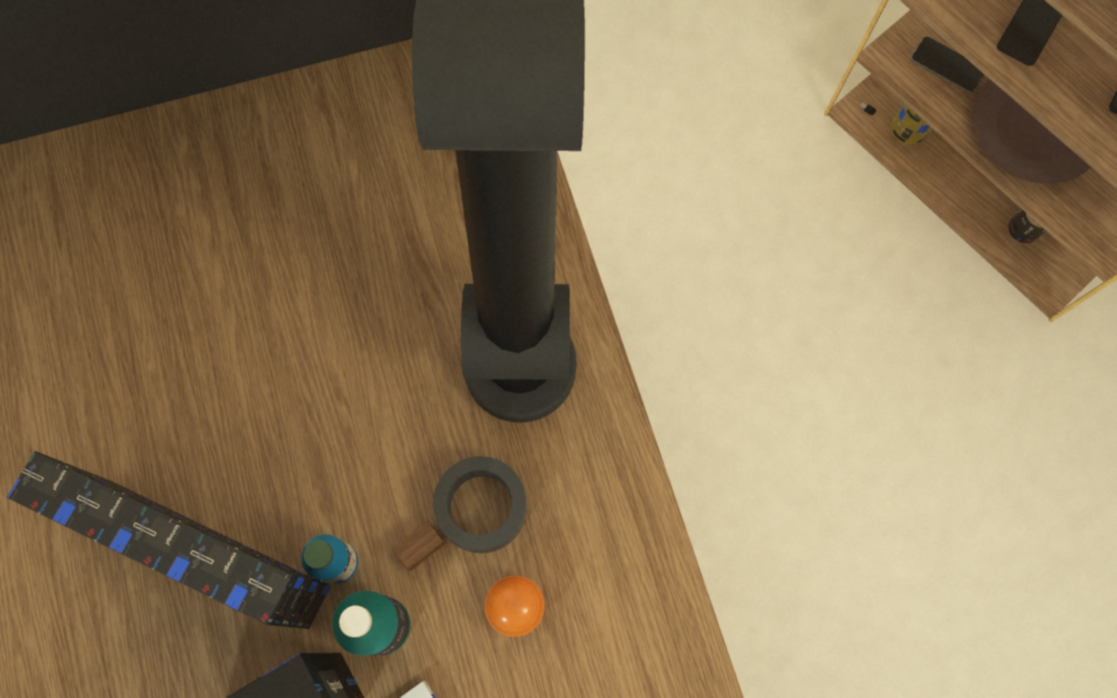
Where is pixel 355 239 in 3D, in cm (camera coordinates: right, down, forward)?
(-26.5, -14.3, 132.5)

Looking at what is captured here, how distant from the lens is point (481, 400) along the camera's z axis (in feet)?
4.037

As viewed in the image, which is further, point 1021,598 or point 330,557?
point 1021,598

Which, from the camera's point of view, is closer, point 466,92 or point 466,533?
point 466,92

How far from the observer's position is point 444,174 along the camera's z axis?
135.3cm

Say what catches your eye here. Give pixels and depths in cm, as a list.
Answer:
- block (418, 545): 118.3 cm
- bottle (329, 559): 110.1 cm

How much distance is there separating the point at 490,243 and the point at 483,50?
0.744 feet

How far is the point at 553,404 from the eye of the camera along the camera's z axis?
1231 millimetres

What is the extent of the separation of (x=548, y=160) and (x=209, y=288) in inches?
26.82

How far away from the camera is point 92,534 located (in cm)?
102.2

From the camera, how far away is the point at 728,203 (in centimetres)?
225.5

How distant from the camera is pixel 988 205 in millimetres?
2246

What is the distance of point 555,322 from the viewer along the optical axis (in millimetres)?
1078

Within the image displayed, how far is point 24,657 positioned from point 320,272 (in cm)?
56.8

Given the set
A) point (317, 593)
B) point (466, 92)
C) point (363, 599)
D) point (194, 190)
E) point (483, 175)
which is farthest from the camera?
point (194, 190)

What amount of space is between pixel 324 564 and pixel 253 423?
0.243 m

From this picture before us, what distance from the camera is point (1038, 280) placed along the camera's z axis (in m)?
2.196

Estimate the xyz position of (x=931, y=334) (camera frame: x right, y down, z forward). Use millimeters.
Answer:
(801, -31, 2173)
